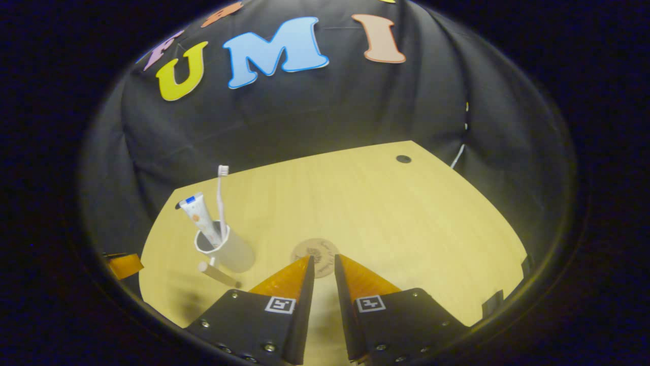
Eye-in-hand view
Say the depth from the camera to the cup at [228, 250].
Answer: Around 242 millimetres
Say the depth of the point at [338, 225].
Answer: Around 363 millimetres
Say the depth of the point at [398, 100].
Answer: Around 492 millimetres
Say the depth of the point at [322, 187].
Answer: Around 480 millimetres
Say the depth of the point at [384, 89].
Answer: Around 459 millimetres
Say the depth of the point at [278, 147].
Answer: Around 598 millimetres
